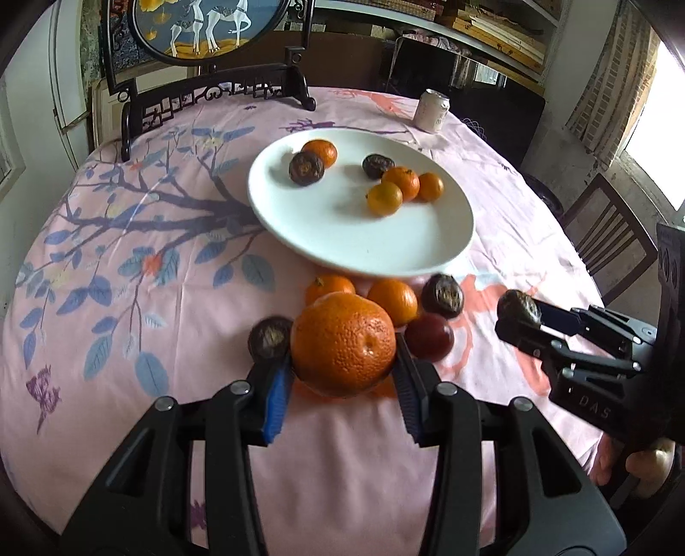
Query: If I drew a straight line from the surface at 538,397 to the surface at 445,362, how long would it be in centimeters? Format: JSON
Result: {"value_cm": 11.6}
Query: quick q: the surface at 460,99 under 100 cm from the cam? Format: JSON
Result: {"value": false}
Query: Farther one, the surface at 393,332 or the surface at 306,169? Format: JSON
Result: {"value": "surface at 306,169"}
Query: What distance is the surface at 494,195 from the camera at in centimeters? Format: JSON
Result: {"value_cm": 36.6}
